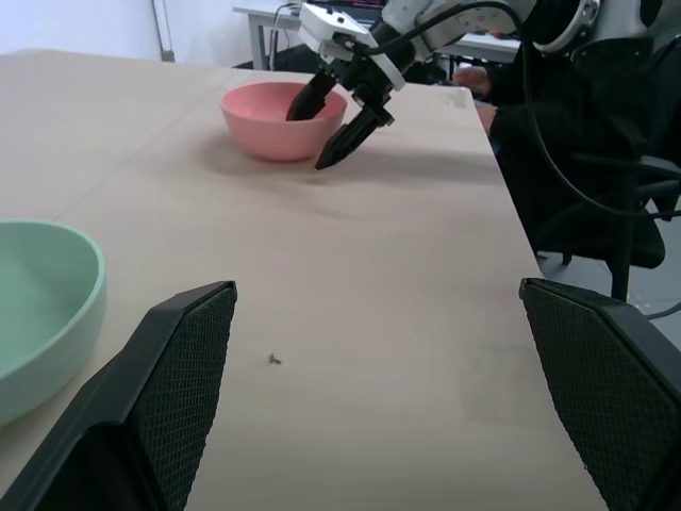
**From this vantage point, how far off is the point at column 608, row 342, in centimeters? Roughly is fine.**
Along the camera's viewing axis, the point at column 608, row 342 is 7 centimeters out.

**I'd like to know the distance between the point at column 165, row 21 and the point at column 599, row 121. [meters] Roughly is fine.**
In the real scene, the point at column 165, row 21 and the point at column 599, row 121 are separated by 1.17 meters, point to point.

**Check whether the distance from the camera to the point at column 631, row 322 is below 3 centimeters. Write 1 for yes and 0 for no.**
0

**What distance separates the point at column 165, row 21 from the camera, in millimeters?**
The range from the camera to the point at column 165, row 21 is 1201 millimeters.

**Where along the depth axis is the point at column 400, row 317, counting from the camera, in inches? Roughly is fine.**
From where the picture was taken, the point at column 400, row 317 is about 11 inches away.

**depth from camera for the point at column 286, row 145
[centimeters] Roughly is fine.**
The point at column 286, row 145 lies at roughly 42 centimeters from the camera.

